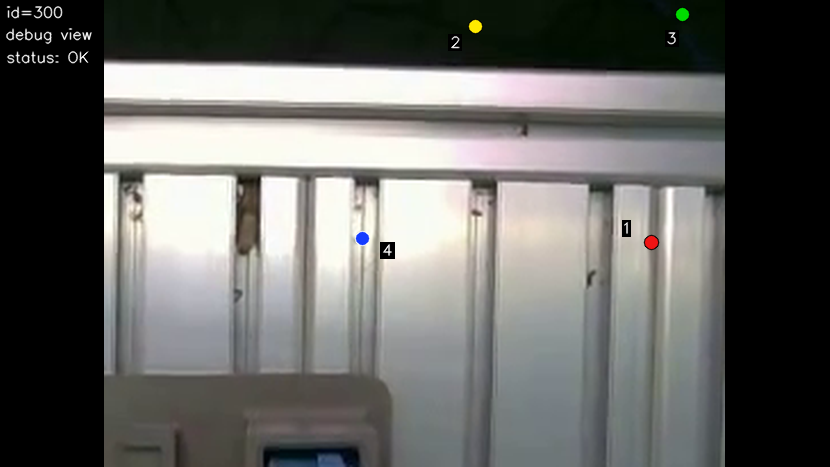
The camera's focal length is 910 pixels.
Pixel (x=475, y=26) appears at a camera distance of 118.8 centimeters.
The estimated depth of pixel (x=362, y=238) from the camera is 31.3 centimeters.
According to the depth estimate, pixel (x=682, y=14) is 123.1 centimeters from the camera.
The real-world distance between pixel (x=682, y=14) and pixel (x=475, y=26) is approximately 26.2 centimeters.
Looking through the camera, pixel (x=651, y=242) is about 32.6 centimeters away.
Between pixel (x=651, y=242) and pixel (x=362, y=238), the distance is 9.9 centimeters.
